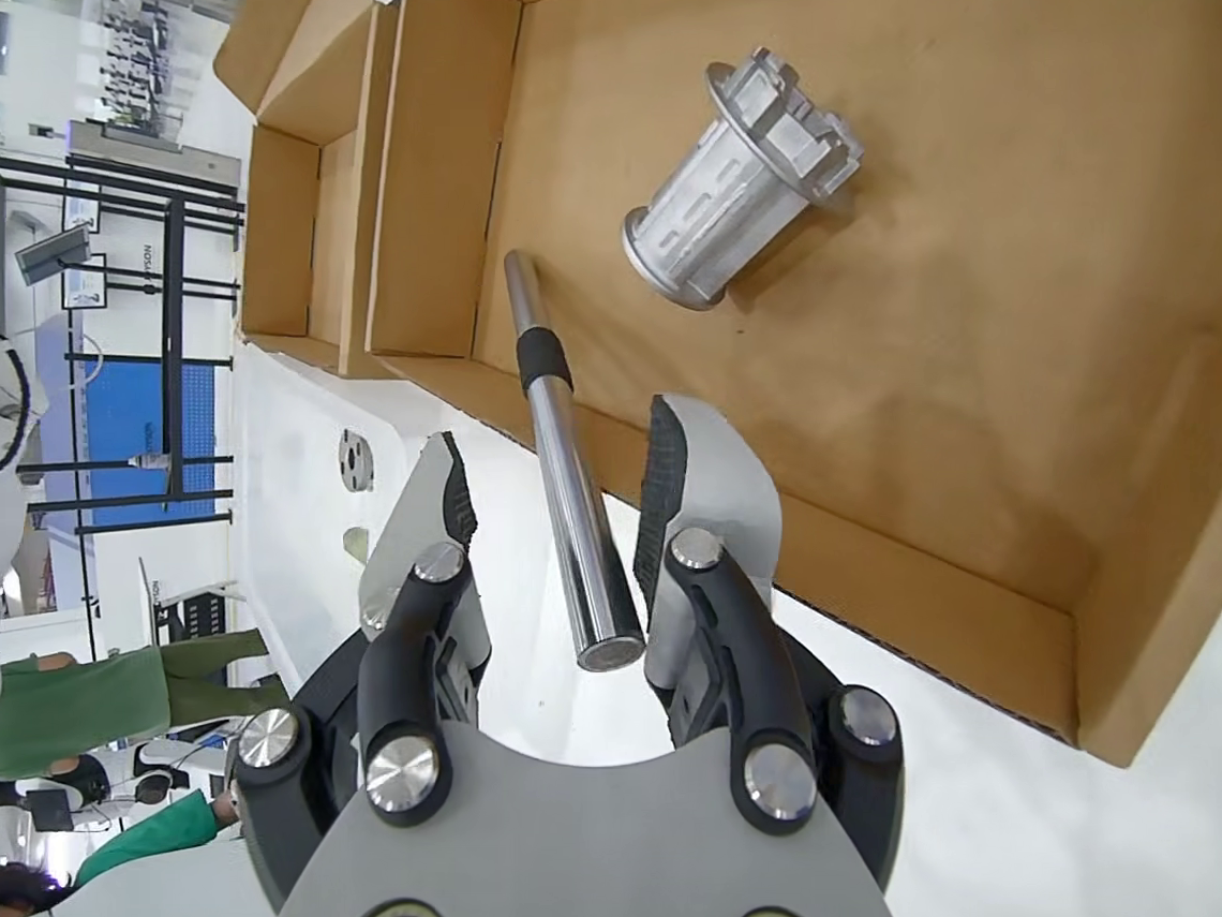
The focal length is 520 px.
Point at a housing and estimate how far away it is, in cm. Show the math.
Location: (743, 181)
Edge pixels: (634, 267), (809, 98)
Apparent size = √((809 - 634)² + (267 - 98)²) = 243 px
Real size ≈ 6.9 cm
Depth = focal length · real size / apparent size = 520 · 6.9 / 243 = 14.8 cm
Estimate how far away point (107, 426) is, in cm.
314.6
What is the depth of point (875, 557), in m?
0.14
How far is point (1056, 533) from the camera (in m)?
0.12
